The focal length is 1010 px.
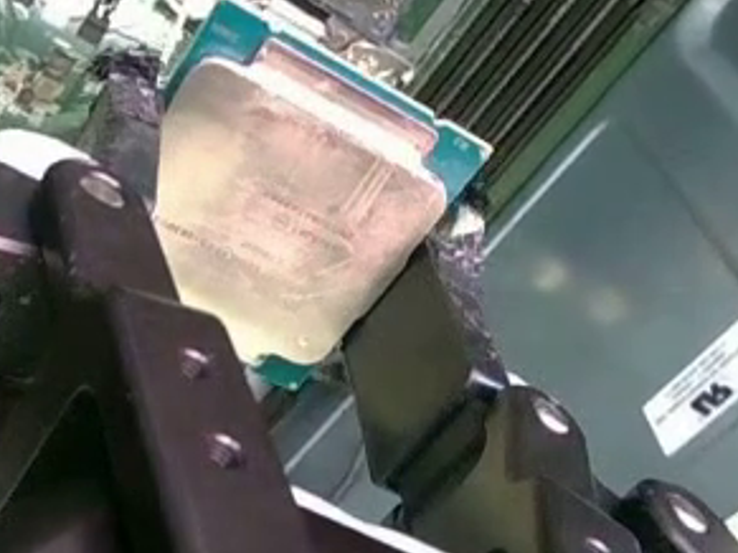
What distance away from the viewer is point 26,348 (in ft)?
0.34

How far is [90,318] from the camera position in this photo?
0.286ft

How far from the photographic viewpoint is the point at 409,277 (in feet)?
0.50

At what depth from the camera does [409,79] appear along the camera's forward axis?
295 mm

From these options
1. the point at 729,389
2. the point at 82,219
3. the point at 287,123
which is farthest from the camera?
the point at 729,389

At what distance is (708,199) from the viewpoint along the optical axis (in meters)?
0.26

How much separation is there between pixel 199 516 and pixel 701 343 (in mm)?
185

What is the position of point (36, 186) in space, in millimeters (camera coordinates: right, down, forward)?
(-37, -10, 109)

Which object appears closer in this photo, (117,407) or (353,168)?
(117,407)

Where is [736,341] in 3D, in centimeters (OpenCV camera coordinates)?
(7.6, 1.4, 22.7)

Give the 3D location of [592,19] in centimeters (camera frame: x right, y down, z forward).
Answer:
(6.0, -7.1, 29.1)

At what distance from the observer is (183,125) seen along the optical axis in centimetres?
13.6

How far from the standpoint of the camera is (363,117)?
144 mm

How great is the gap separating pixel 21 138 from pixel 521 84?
20.5 cm

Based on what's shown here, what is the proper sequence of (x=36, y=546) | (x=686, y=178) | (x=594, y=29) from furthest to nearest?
(x=594, y=29) > (x=686, y=178) > (x=36, y=546)

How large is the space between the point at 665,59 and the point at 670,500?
0.652 ft

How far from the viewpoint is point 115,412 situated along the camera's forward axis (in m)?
0.08

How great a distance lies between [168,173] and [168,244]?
0.01 metres

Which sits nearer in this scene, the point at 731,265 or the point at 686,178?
the point at 731,265

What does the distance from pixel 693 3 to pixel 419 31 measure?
0.246 feet

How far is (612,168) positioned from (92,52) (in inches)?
5.86

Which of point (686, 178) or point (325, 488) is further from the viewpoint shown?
point (325, 488)

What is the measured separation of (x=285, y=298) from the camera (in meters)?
0.15
